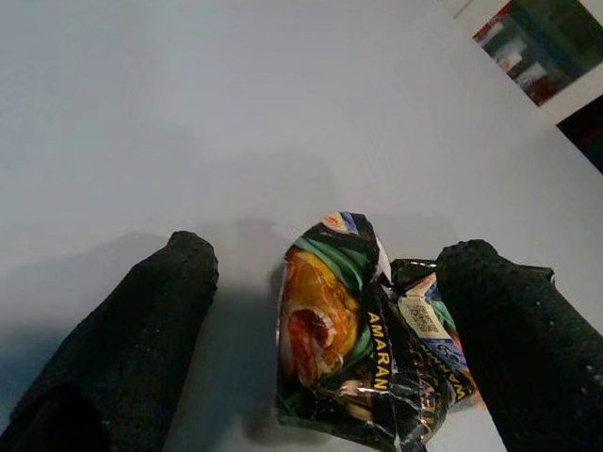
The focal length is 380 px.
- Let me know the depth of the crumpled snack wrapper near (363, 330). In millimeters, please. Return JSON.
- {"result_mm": 93}
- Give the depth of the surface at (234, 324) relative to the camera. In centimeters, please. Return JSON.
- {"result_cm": 9.7}
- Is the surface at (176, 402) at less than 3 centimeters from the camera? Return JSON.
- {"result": false}
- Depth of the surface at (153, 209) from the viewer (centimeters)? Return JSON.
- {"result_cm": 10.6}
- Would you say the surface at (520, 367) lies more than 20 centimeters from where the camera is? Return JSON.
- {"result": false}
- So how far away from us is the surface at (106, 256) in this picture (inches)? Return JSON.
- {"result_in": 3.6}
